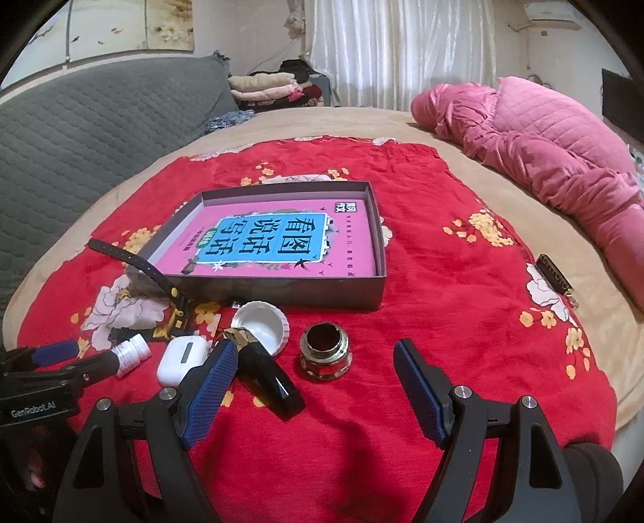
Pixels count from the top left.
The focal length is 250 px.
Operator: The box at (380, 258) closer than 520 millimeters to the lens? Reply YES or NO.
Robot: YES
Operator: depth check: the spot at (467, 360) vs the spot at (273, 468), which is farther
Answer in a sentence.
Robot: The farther one is the spot at (467, 360).
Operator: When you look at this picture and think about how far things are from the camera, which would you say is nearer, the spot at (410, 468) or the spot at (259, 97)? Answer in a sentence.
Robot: The nearer one is the spot at (410, 468).
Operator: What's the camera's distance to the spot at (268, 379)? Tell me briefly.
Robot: Close to 164 millimeters.
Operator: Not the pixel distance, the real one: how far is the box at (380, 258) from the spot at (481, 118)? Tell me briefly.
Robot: Just about 825 millimeters.
